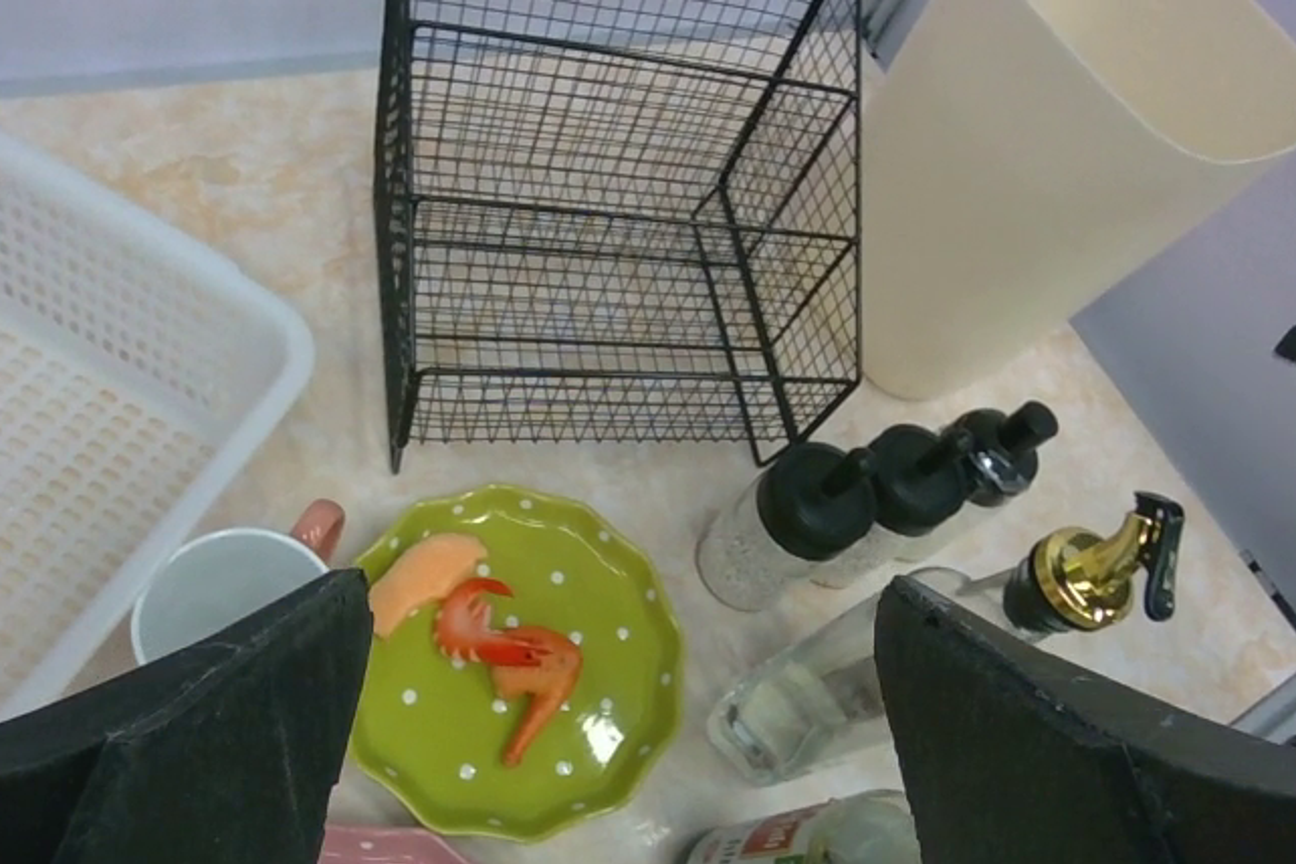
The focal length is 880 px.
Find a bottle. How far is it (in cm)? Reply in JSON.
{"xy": [798, 515], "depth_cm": 45.8}
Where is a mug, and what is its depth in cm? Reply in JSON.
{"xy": [239, 566], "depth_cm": 38.7}
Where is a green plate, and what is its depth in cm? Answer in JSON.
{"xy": [430, 735], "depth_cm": 45.0}
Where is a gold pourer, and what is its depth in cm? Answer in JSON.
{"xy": [1083, 564], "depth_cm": 29.1}
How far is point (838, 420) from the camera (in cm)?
64.2
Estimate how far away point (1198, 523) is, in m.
0.709
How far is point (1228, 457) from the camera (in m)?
0.764
